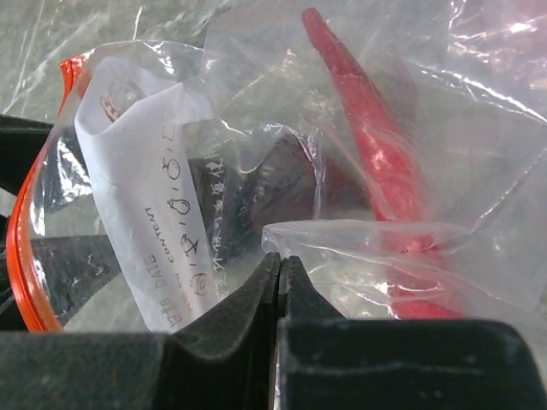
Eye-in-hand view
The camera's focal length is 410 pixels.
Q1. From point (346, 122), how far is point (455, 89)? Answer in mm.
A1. 55 mm

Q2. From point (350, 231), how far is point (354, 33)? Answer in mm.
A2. 102 mm

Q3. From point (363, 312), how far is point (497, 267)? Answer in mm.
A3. 65 mm

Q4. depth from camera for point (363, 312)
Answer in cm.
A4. 19.8 cm

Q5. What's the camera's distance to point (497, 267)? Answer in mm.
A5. 171 mm

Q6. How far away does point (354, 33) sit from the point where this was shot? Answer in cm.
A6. 21.1 cm

